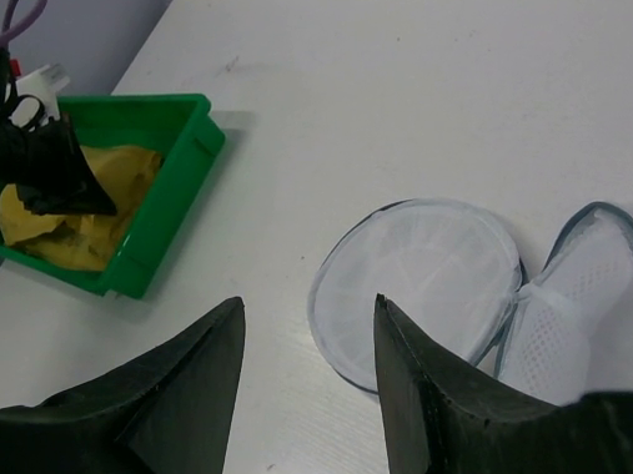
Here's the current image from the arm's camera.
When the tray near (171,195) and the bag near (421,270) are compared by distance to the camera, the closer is the bag.
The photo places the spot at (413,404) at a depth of 3.2 inches.
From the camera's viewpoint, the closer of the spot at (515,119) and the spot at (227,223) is the spot at (515,119).
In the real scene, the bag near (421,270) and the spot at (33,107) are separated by 16.8 inches, point to point.
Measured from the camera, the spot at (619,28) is 16.4 inches away.
